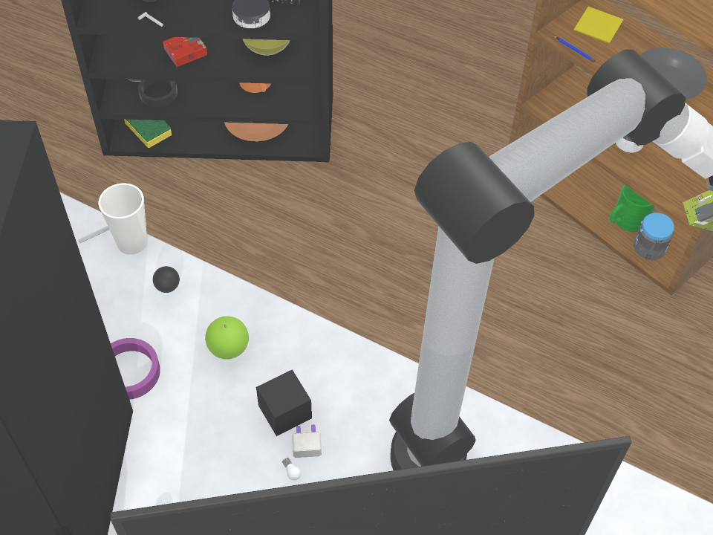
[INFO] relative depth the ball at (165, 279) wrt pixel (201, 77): -0.85 m
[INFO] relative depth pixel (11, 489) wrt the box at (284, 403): -0.35 m
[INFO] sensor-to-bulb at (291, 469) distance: 1.56 m
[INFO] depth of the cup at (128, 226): 1.72 m
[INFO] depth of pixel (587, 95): 1.41 m
